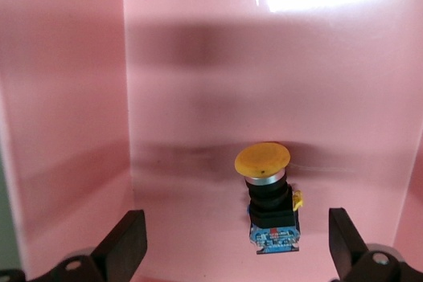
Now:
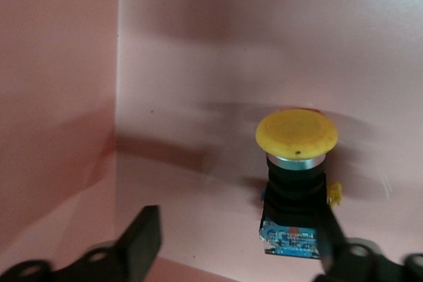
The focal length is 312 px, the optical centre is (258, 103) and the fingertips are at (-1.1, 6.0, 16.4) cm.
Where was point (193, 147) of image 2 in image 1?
[192, 183]
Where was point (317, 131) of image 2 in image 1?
[274, 155]
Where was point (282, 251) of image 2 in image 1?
[269, 250]
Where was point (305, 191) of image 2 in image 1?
[275, 199]
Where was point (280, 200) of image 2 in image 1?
[259, 209]
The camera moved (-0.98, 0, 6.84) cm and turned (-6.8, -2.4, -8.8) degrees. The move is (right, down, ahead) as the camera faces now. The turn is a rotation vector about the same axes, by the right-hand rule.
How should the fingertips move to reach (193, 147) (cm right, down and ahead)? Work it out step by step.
Match in image 1: (192, 183)
Lens distortion: small
With the camera's turn undone = (192, 183) rotated by (6.8, 2.4, 8.8) degrees = (198, 135)
Disparity in y = 135 - 147 = -12 px
Pixels from centre = 135 - 103 = 32 px
Depth = (focal length * move down - pixels from centre * move ahead) / disparity = (312 * 0 - 32 * 6.84) / (-12) = (0 - 218.88) / (-12) = -218.88 / (-12) = 18.2 cm
Right of the camera = (x - centre x) * depth / focal length = (193 - 258) * 18.2 / 312 = -3.8 cm
Down from the camera = (y - centre y) * depth / focal length = (147 - 103) * 18.2 / 312 = 2.6 cm
Offset = (right, down, depth) - fingertips = (-3.8, 2.6, 18.2) - (-1.1, 6.0, 16.4) = (-2.7, -3.4, 1.8) cm
Would the fingertips close on that exact spot? no
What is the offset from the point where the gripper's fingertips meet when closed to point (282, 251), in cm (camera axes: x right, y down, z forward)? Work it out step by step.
Match in image 1: (269, 250)
Lens distortion: small
With the camera's turn undone = (269, 250) rotated by (6.8, 2.4, 8.8) degrees = (262, 208)
Disparity in y = 208 - 251 = -43 px
Pixels from centre = 208 - 103 = 105 px
Depth = (focal length * move down - pixels from centre * move ahead) / disparity = (312 * 0 - 105 * 6.84) / (-43) = (0 - 718.2) / (-43) = -718.2 / (-43) = 16.7 cm
Right of the camera = (x - centre x) * depth / focal length = (282 - 258) * 16.7 / 312 = 1.3 cm
Down from the camera = (y - centre y) * depth / focal length = (251 - 103) * 16.7 / 312 = 7.9 cm
Offset = (right, down, depth) - fingertips = (1.3, 7.9, 16.7) - (-1.1, 6.0, 16.4) = (2.4, 1.9, 0.3) cm
Would the fingertips close on that exact spot? no
